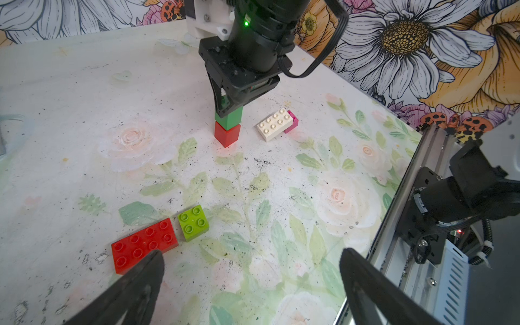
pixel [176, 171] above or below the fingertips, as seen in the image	Above
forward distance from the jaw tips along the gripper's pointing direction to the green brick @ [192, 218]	0.113 m
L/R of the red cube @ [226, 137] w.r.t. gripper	Left
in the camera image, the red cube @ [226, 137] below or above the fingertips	Above
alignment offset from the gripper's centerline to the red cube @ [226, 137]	0.047 m to the left / 0.022 m down
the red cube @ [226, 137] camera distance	0.306 m
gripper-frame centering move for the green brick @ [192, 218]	0.079 m to the left / 0.082 m down
